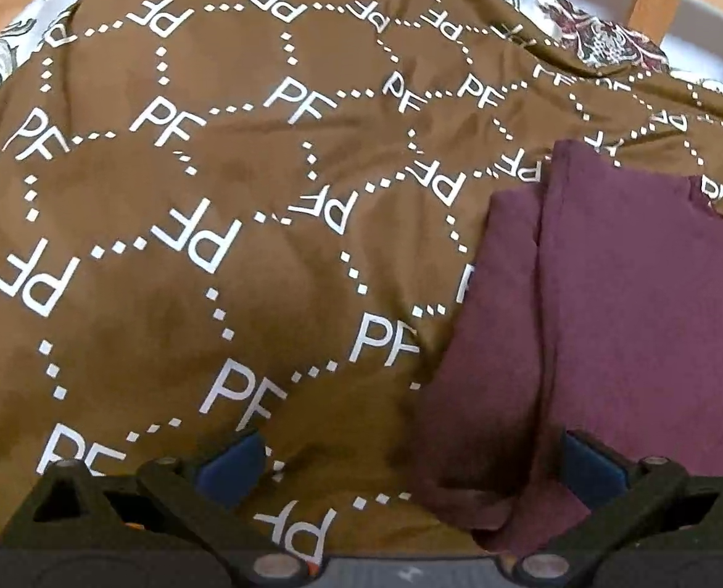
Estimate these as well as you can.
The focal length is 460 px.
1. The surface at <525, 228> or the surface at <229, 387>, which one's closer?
The surface at <229, 387>
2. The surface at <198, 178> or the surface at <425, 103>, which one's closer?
The surface at <198, 178>
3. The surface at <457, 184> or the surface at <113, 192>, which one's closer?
The surface at <113, 192>
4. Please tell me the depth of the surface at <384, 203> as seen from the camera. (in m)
0.240 m
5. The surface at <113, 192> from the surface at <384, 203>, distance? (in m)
0.136 m
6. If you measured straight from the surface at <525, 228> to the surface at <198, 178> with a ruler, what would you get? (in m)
0.166 m
